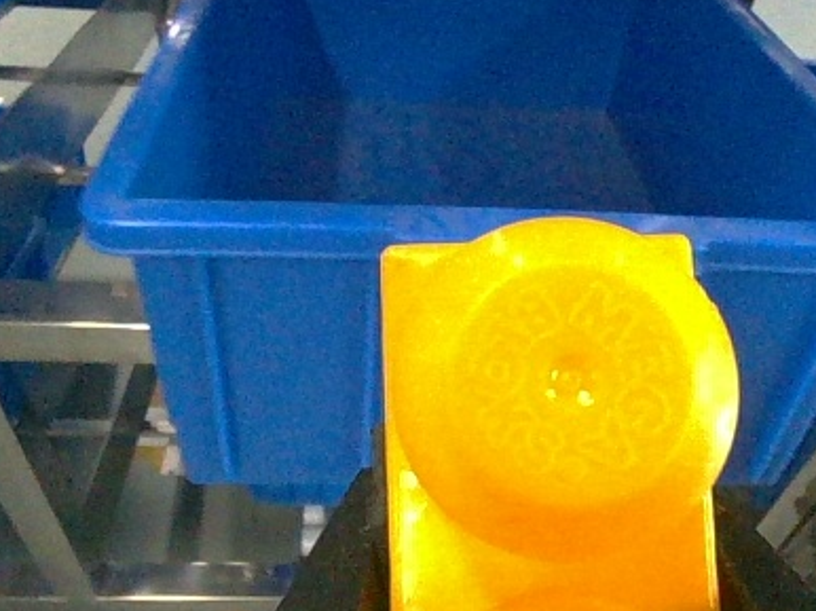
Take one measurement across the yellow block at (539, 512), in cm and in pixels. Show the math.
Physical size: about 2.9 cm
Endpoints: (387, 517), (710, 507)
Size in pixels = sqrt((710 - 387)^2 + (517 - 507)^2) = 323 px
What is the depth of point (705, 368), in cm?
6.7
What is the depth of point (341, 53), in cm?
75.9
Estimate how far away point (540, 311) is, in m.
0.068
